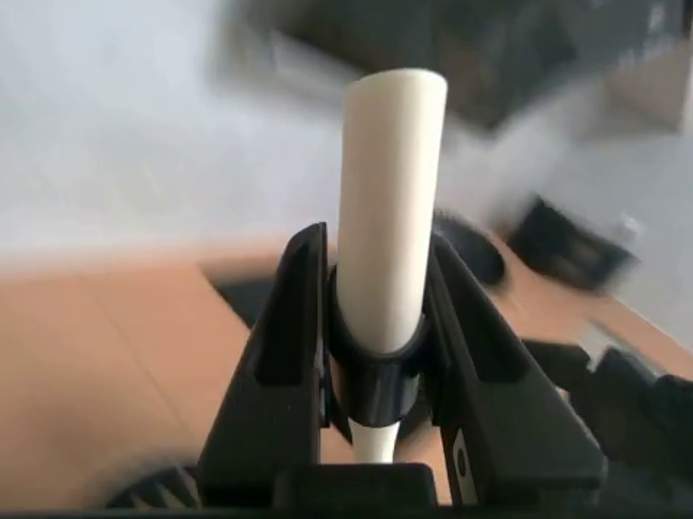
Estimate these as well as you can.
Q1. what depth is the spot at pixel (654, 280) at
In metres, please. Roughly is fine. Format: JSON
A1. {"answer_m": 1.76}

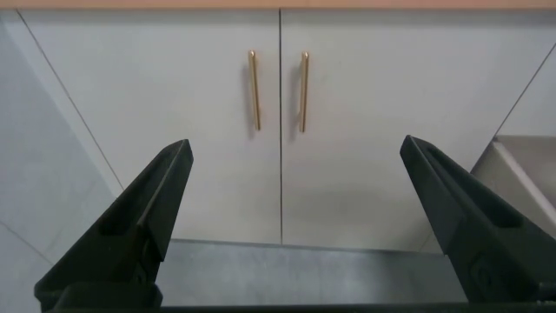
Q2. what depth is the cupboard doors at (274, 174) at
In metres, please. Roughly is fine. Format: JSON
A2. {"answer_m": 0.68}

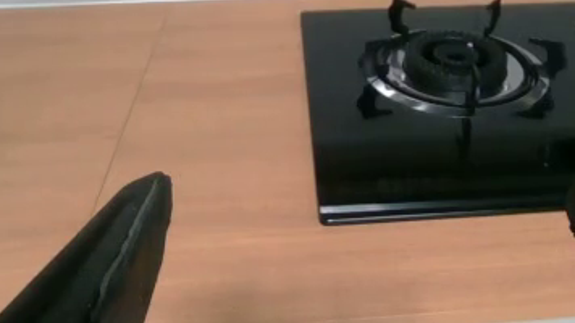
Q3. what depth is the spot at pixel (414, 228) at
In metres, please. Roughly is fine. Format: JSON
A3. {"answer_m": 0.46}

